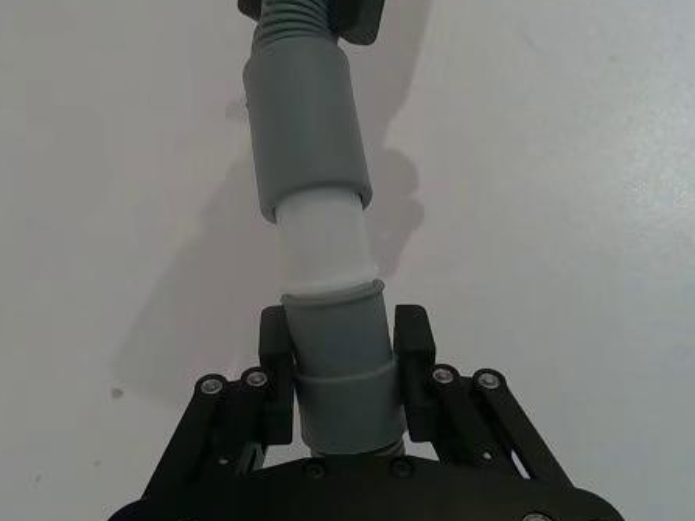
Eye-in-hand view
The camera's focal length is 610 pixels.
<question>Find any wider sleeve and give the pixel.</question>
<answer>(307, 132)</answer>
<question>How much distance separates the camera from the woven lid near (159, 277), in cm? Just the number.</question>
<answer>Not in the image.</answer>
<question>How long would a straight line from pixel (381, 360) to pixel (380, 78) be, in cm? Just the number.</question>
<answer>14.9</answer>
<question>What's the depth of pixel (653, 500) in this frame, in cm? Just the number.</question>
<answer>20.0</answer>
